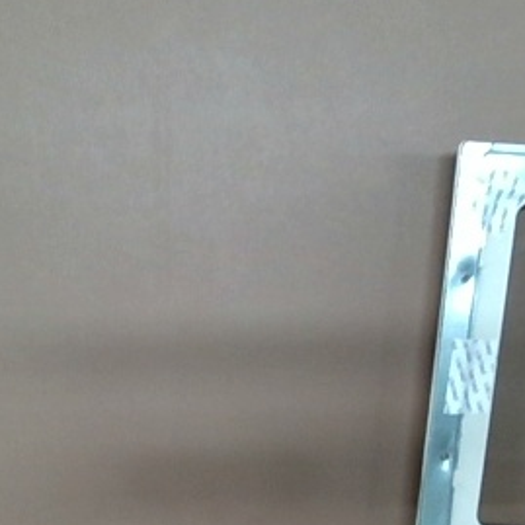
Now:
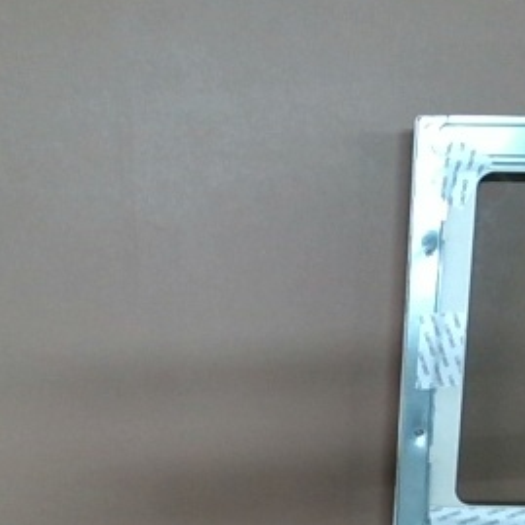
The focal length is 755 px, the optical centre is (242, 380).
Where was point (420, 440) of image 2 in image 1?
[445, 464]
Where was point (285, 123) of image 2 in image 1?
[327, 141]
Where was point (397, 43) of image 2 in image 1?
[442, 67]
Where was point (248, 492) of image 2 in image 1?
[269, 507]
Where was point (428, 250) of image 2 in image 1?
[464, 276]
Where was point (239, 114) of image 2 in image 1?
[280, 129]
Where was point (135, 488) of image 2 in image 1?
[156, 499]
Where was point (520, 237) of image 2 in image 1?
out of view
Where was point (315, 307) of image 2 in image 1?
[345, 326]
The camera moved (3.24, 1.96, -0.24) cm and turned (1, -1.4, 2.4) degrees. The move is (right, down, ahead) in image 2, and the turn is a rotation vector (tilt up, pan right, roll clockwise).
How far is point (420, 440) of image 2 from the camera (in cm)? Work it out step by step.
Same point in image 1: (445, 464)
Lens distortion: small
With the camera's turn undone = (445, 464) rotated by (-1, 1.4, -2.4) degrees = (469, 469)
Parallax in x = 469 - 420 = 49 px
Pixels from centre = 469 - 242 = 227 px
Depth = (focal length * move right - pixels from centre * move ahead) / parallax = (755 * 3.24 - 227 * (-0.24)) / 49 = (2446.2 - (-54.48)) / 49 = 2500.68 / 49 = 51.0 cm
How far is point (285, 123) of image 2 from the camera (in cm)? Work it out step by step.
Same point in image 1: (327, 141)
Lens distortion: small
With the camera's turn undone = (327, 141) rotated by (-1, 1.4, -2.4) degrees = (335, 151)
Parallax in x = 335 - 285 = 50 px
Pixels from centre = 335 - 242 = 93 px
Depth = (focal length * move right - pixels from centre * move ahead) / parallax = (755 * 3.24 - 93 * (-0.24)) / 50 = (2446.2 - (-22.32)) / 50 = 2468.52 / 50 = 49.4 cm
